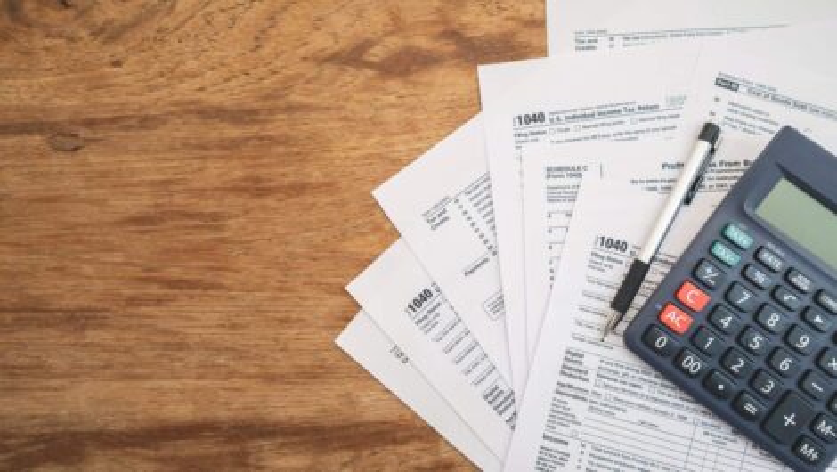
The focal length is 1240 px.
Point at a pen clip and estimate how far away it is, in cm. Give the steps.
Location: (702, 173)
Edge pixels: (686, 203), (720, 136)
Apparent size = sqrt((720 - 686)^2 + (203 - 136)^2) = 75 px
Physical size: about 4.3 cm
Distance = focal length * physical size / apparent size = 1240 * 4.3 / 75 = 71.1 cm
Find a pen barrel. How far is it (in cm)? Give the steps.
Location: (675, 200)
Edge pixels: (643, 259), (706, 143)
Apparent size = sqrt((706 - 643)^2 + (259 - 143)^2) = 132 px
Physical size: about 7.4 cm
Distance = focal length * physical size / apparent size = 1240 * 7.4 / 132 = 69.5 cm
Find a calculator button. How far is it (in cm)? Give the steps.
Location: (788, 419)
Edge pixels: (773, 437), (804, 401)
Apparent size = sqrt((804 - 773)^2 + (437 - 401)^2) = 48 px
Physical size: about 2.5 cm
Distance = focal length * physical size / apparent size = 1240 * 2.5 / 48 = 64.6 cm
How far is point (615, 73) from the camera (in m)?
0.716
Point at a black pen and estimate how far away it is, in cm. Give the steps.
Location: (665, 221)
Edge pixels: (602, 341), (716, 125)
Apparent size = sqrt((716 - 602)^2 + (341 - 125)^2) = 244 px
Physical size: about 13.7 cm
Distance = focal length * physical size / apparent size = 1240 * 13.7 / 244 = 69.6 cm
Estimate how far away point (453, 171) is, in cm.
72.3
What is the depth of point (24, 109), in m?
0.737
